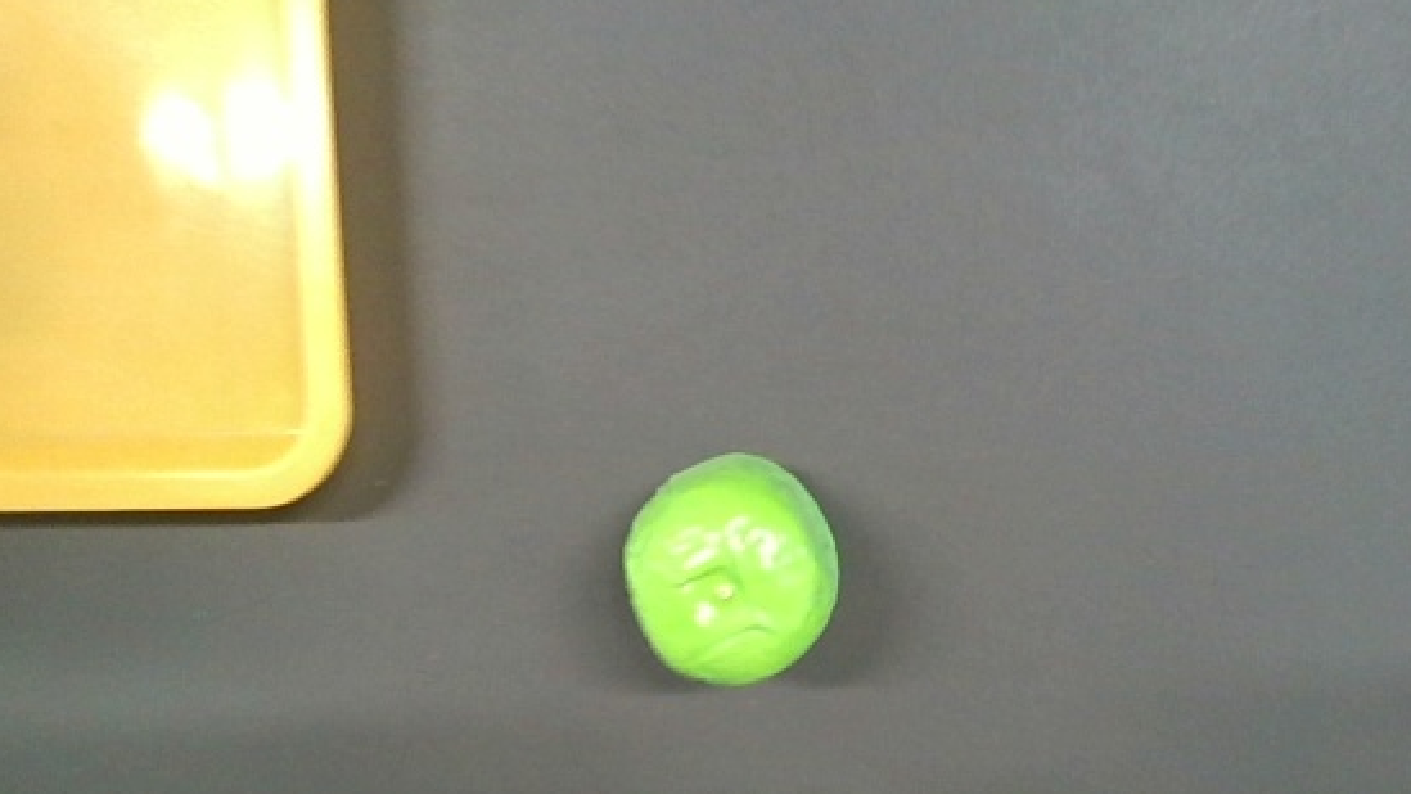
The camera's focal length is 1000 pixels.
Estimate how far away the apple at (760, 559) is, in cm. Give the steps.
Actual size ≈ 7.0 cm
Opposite edges: (635, 613), (831, 529)
Size in pixels = √((831 - 635)² + (613 - 529)²) = 213 px
Distance = focal length × actual size / size in pixels = 1000 × 7.0 / 213 = 32.9 cm
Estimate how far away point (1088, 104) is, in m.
0.346
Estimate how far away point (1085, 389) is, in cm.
35.9
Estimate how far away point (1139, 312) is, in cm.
35.5
